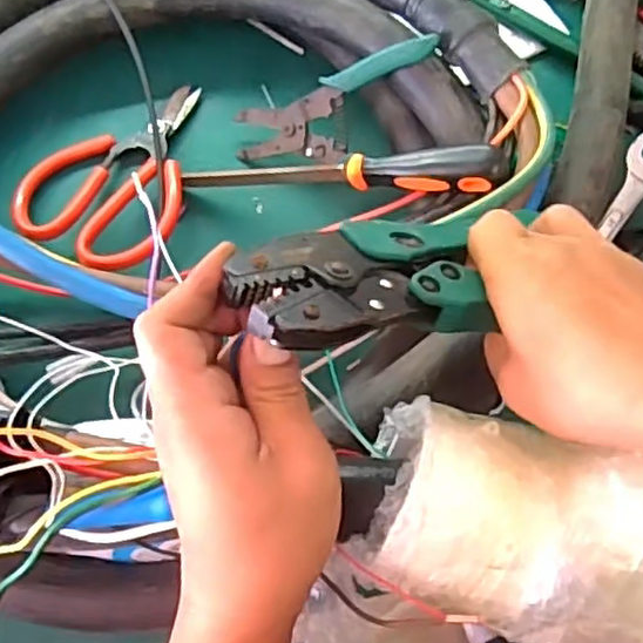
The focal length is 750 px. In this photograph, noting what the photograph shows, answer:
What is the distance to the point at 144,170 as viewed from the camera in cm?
56.0

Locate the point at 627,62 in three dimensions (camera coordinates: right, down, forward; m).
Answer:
(0.231, -0.196, 0.550)

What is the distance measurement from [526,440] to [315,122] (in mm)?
324

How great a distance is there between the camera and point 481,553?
0.298 metres

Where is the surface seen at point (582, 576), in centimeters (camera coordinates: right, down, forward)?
(10.5, 10.3, 30.1)

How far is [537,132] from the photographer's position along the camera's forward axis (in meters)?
0.485

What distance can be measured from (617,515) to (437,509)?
0.244ft

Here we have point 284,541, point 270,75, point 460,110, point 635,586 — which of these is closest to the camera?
point 284,541

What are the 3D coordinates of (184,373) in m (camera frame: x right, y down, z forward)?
(-0.049, 0.019, 0.270)

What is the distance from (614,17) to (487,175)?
0.208 meters

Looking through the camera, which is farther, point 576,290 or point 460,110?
point 460,110

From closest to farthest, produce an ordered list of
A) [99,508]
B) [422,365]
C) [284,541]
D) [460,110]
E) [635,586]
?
[284,541], [635,586], [99,508], [422,365], [460,110]

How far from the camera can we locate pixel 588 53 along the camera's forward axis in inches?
22.09

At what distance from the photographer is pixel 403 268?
32.7 centimetres

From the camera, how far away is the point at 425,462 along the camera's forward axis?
0.303 metres

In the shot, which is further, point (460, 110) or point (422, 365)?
point (460, 110)

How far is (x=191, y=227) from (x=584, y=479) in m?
0.374

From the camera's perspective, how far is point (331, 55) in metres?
0.594

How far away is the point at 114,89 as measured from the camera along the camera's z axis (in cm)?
60.4

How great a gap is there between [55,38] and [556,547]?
50.3 cm

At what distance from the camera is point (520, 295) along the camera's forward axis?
29.8cm

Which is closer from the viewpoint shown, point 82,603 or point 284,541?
point 284,541

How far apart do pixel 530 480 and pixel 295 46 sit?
0.443m
